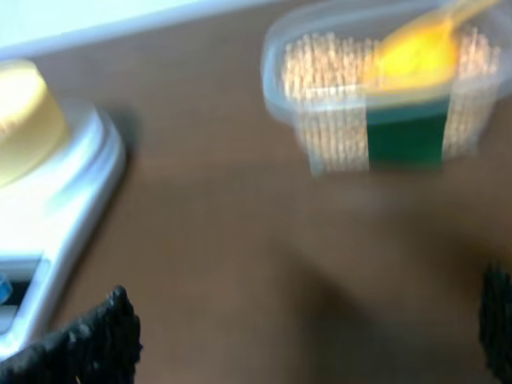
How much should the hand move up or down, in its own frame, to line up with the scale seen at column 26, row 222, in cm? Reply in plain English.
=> The TCP, moving up or down in the gripper frame to center on the scale seen at column 26, row 222, needs to go 5.8 centimetres down.
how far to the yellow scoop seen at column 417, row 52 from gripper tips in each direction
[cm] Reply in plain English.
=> Should be 8.1 centimetres right, 5.9 centimetres up and 17.9 centimetres forward.
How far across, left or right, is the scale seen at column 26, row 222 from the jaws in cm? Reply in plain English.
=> About 20.5 centimetres left, I think.
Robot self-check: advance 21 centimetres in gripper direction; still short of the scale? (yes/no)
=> No
